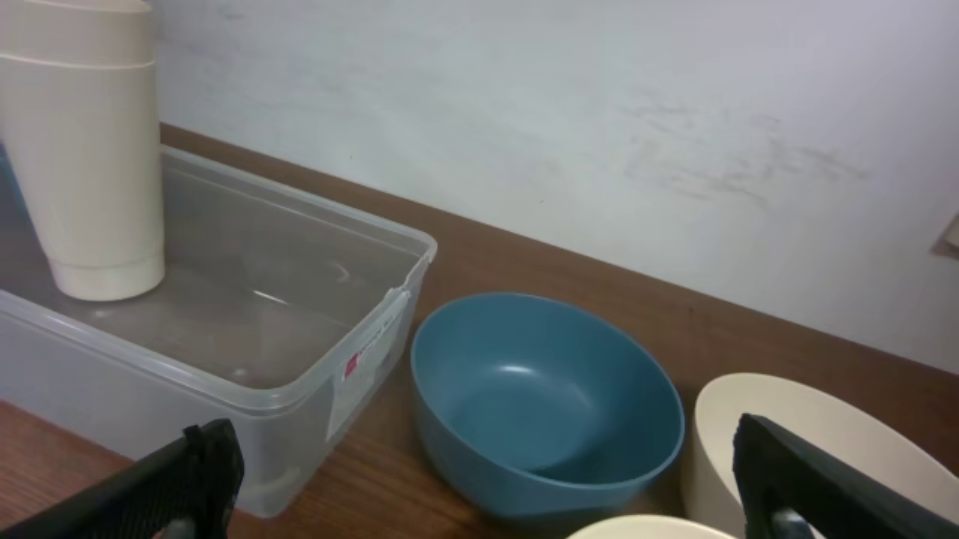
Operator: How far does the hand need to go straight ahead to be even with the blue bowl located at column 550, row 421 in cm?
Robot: 20.1 cm
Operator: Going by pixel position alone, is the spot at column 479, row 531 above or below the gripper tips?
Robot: Below
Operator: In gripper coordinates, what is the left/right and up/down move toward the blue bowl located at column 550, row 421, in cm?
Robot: Right: 5.3 cm and down: 17.4 cm
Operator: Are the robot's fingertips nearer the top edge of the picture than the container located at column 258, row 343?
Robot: No
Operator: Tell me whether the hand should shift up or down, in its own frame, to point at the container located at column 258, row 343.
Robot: Down
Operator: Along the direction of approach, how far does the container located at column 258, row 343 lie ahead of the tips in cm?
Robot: 22.8 cm
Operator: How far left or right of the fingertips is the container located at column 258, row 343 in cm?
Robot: Left: 16.1 cm
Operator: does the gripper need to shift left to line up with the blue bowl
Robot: No
